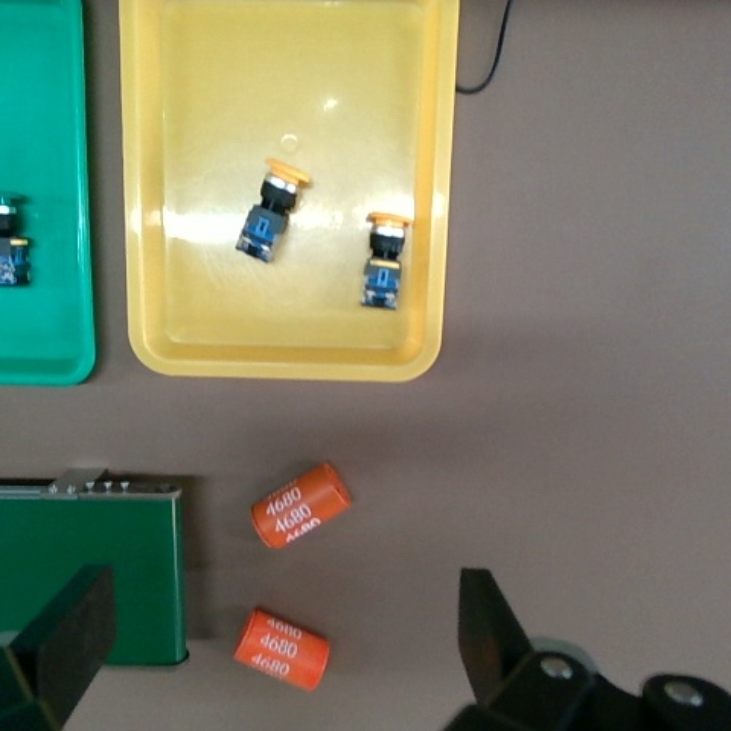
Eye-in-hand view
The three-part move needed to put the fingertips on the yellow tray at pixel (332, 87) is 1.5 cm to the right, 25.3 cm up and 35.4 cm forward.
